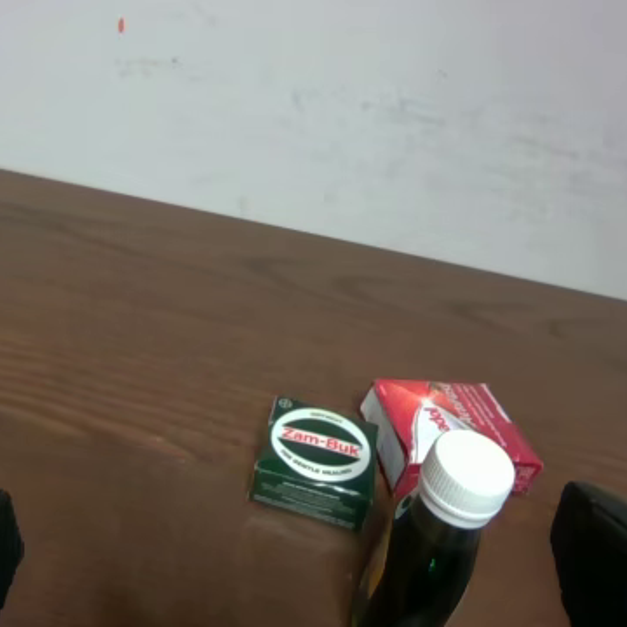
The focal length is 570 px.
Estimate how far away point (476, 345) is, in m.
0.48
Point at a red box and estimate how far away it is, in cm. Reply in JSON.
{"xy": [413, 408], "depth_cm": 33.5}
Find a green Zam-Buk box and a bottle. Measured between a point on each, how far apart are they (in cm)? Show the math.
Green Zam-Buk box: pixel (316, 460), depth ≈ 29.8 cm
Bottle: pixel (417, 573), depth ≈ 20.4 cm
Offset across the image ≈ 3.4 cm
Depth offset = 29.8 − 20.4 = 9.4 cm
Straight-line distance = √(offset across the image² + depth offset²) = √(3.4² + 9.4²) = 10.0 cm
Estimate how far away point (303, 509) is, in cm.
29.6
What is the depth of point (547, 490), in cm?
34.8
